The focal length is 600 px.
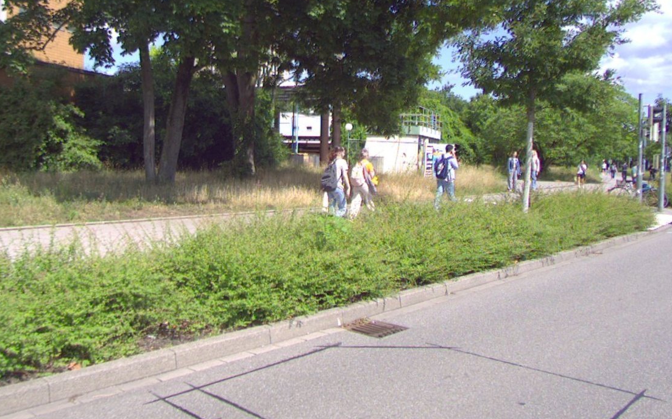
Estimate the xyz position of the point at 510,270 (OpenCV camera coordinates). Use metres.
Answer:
(2.34, 0.79, 8.95)

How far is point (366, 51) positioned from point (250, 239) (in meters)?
10.9

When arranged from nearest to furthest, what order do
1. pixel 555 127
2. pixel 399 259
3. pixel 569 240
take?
pixel 399 259
pixel 569 240
pixel 555 127

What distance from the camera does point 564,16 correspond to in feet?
38.9

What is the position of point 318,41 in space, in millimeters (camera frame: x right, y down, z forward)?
(-476, -4351, 16106)

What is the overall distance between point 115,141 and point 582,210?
18.0 meters

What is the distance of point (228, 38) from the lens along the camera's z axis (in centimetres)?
1323

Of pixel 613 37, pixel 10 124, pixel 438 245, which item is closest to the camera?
pixel 438 245

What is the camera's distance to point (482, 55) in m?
12.0

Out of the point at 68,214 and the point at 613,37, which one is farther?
the point at 613,37

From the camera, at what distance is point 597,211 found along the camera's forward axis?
42.5 ft

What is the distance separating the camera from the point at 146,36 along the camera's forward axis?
12651 mm

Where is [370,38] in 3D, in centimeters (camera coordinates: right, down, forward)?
(87, -425, 1568)

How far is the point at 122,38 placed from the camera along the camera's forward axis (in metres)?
13.0

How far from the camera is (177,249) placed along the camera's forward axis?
5866 mm

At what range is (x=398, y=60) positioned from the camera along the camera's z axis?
17.0 m

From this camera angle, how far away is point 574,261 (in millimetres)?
10363

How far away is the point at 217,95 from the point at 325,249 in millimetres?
22715

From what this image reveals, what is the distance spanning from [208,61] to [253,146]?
12009 millimetres

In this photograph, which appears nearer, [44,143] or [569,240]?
[569,240]

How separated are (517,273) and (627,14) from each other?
17.9 ft

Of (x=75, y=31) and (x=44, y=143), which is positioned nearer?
(x=75, y=31)

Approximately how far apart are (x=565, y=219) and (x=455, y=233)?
4.62 m
